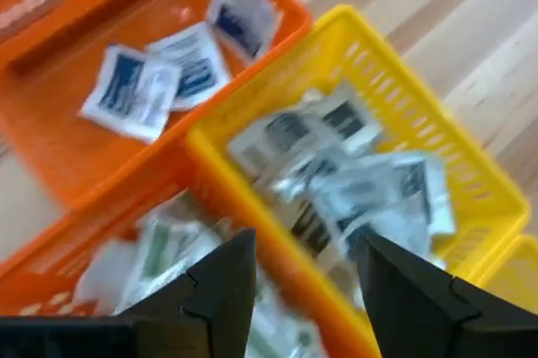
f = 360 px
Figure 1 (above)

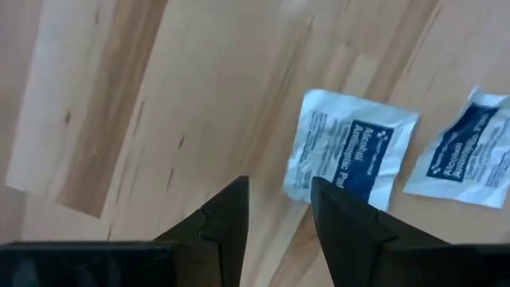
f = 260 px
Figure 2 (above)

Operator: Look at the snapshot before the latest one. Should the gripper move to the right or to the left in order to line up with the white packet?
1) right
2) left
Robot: 2
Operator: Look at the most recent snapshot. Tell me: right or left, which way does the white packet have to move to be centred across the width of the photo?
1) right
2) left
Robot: 2
